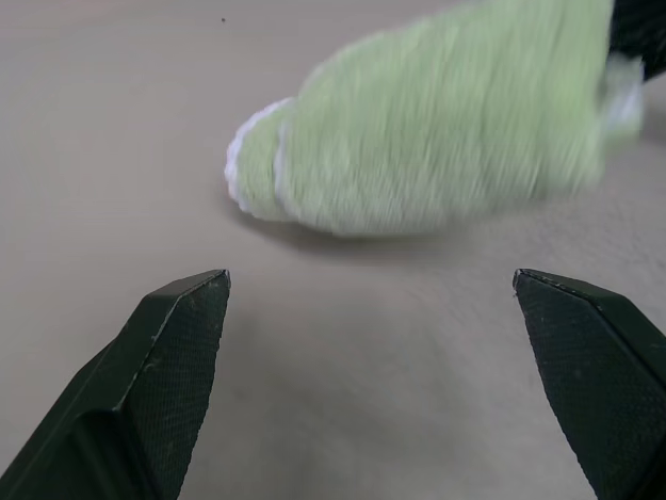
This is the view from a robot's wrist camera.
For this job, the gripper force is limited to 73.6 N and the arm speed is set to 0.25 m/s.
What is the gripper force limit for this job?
73.6 N
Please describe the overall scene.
A light green fabric item with white edging appears in the upper part of the view, somewhat blurred, above a plain greyish surface. Dark gripper fingers extend in from the lower left and lower right, and another dark object is partly visible at the upper right edge.
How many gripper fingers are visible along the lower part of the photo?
Two gripper fingers are visible.
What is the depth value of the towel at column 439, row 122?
11.7 cm
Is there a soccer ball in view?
No, there is not.
